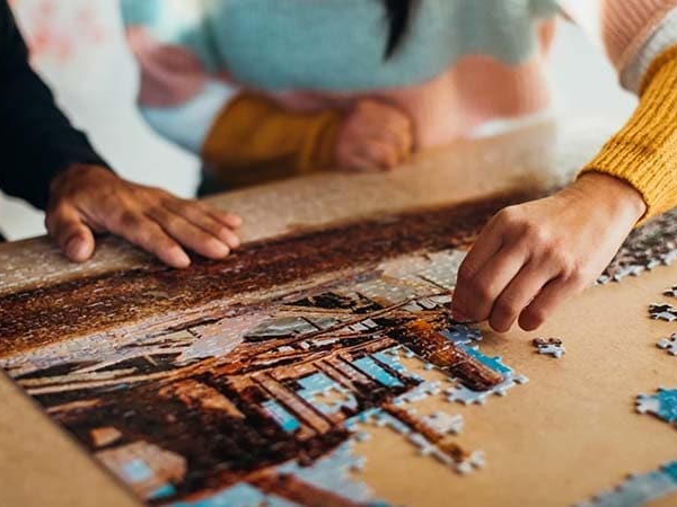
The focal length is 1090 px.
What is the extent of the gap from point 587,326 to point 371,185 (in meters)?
0.48

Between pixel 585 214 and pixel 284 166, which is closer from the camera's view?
pixel 585 214

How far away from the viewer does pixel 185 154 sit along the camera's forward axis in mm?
2663

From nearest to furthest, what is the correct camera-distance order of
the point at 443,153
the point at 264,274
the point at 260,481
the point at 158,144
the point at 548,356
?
the point at 260,481, the point at 548,356, the point at 264,274, the point at 443,153, the point at 158,144

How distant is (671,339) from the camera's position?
1043 mm

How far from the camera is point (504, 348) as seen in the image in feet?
3.43

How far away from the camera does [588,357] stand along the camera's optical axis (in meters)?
1.02

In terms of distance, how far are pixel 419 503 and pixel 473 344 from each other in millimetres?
259

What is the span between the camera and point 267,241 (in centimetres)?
132

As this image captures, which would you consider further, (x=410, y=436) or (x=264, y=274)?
(x=264, y=274)

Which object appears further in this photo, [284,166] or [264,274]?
[284,166]

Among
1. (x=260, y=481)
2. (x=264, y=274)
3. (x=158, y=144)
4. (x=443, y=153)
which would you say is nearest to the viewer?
(x=260, y=481)

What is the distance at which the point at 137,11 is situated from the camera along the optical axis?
166 centimetres

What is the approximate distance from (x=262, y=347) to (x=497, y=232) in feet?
0.85

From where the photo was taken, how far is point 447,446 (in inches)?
35.1

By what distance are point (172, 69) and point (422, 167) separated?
0.43m

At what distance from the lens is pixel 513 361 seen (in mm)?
1020

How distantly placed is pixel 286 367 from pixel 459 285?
196mm

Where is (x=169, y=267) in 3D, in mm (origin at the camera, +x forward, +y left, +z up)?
(1253, 193, -16)

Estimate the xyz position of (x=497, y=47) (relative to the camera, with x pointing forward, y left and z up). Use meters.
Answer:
(1.59, -0.23, 0.30)

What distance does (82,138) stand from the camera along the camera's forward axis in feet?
5.03

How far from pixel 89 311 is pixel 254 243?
239 mm

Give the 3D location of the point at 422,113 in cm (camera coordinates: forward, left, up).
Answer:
(162, -13, 21)
